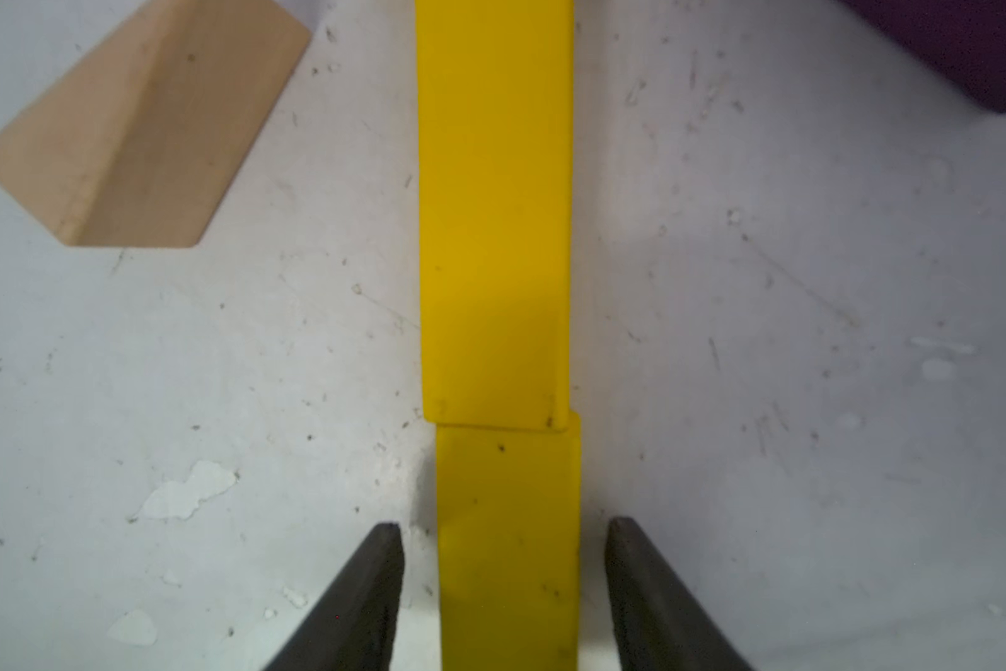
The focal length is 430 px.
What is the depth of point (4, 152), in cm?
8.6
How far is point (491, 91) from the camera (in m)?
0.08
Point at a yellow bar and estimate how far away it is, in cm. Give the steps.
Position in the image: (505, 475)
Edge pixels: (439, 551), (578, 551)
Apparent size = 578 - 439 = 139 px
Actual size ~ 3.0 cm
Depth = focal length * actual size / apparent size = 430 * 3.0 / 139 = 9.3 cm
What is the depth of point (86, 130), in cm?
8.1
